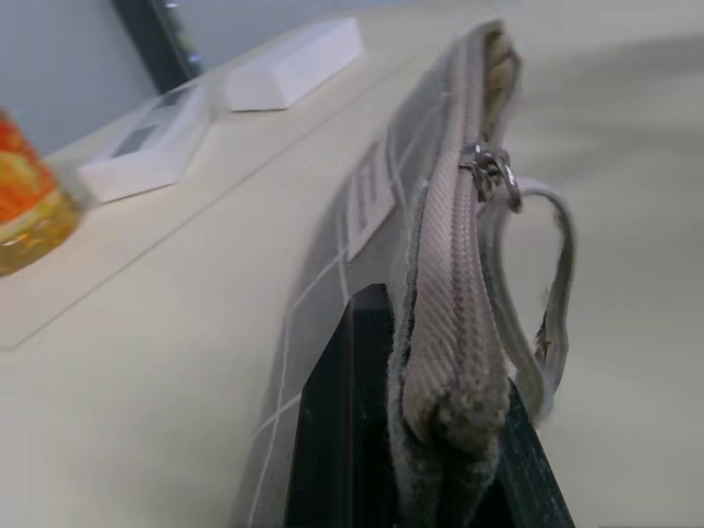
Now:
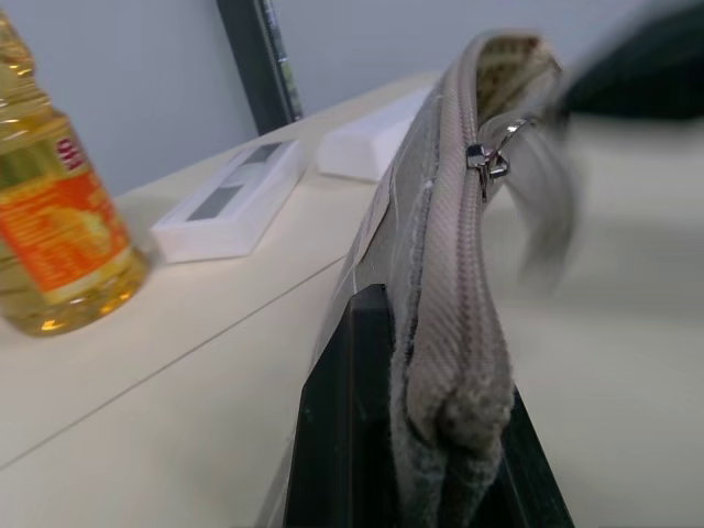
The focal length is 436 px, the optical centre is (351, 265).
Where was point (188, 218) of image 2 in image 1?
[112, 155]
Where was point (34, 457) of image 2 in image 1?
[16, 353]
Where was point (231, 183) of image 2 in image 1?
[146, 124]
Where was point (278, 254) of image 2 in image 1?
[205, 177]
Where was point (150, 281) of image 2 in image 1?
[85, 220]
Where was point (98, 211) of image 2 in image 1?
[21, 153]
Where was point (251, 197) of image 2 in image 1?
[169, 131]
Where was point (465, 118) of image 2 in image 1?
on the gripper
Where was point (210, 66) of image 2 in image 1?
[95, 33]
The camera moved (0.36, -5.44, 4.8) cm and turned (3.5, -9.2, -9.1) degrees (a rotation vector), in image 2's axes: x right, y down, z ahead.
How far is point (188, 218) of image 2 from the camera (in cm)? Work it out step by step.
Match in image 1: (112, 155)
Lens distortion: small
Without the rotation = (112, 155) rotated by (-3.5, 9.2, 9.1) degrees = (215, 161)
Parallax in y = 161 - 218 = -57 px
Pixels from centre = 161 - 265 = -104 px
Depth = (focal length * move down - pixels from centre * move ahead) / parallax = (436 * (-5.44) - (-104) * 4.8) / (-57) = (-2371.84 - (-499.2)) / (-57) = -1872.64 / (-57) = 32.9 cm
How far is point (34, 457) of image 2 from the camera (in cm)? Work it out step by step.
Match in image 1: (16, 353)
Lens distortion: small
Without the rotation = (16, 353) rotated by (-3.5, 9.2, 9.1) degrees = (103, 326)
Parallax in y = 326 - 457 = -131 px
Pixels from centre = 326 - 265 = 61 px
Depth = (focal length * move down - pixels from centre * move ahead) / parallax = (436 * (-5.44) - 61 * 4.8) / (-131) = (-2371.84 - 292.8) / (-131) = -2664.64 / (-131) = 20.3 cm
